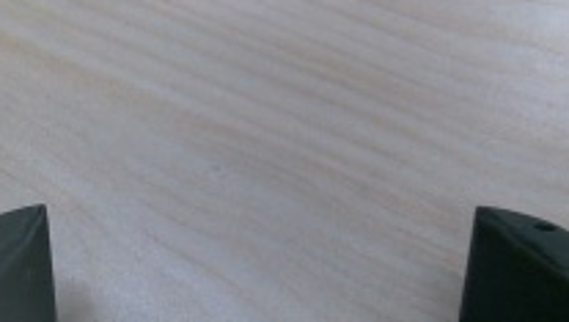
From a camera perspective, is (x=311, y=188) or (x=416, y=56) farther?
(x=416, y=56)

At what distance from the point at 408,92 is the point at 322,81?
19 mm

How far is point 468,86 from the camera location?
0.457 feet

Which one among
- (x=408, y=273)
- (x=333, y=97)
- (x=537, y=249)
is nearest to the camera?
(x=537, y=249)

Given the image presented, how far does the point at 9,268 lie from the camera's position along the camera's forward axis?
7.0cm

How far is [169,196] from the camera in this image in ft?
0.378

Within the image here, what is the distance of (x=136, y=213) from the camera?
0.369 ft

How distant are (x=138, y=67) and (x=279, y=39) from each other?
0.033 metres

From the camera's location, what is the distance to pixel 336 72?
13.8cm

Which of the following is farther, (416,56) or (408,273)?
(416,56)

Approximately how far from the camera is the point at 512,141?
132mm

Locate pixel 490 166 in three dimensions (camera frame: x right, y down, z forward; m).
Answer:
(0.041, 0.001, 0.128)

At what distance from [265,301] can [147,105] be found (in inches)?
1.98

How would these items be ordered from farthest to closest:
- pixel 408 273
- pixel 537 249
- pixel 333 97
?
1. pixel 333 97
2. pixel 408 273
3. pixel 537 249

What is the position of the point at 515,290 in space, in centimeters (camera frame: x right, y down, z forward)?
(3.0, 1.7, 8.2)

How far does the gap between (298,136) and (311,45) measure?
0.026m

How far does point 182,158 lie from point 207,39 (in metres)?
0.033

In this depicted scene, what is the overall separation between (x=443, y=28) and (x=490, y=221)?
0.073 m

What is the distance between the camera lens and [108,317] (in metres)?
0.100

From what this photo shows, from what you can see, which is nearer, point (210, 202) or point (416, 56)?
point (210, 202)

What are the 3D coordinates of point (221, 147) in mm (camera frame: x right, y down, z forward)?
(-13, -3, 123)

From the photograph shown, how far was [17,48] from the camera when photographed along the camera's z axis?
133mm

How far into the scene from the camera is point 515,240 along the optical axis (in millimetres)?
83
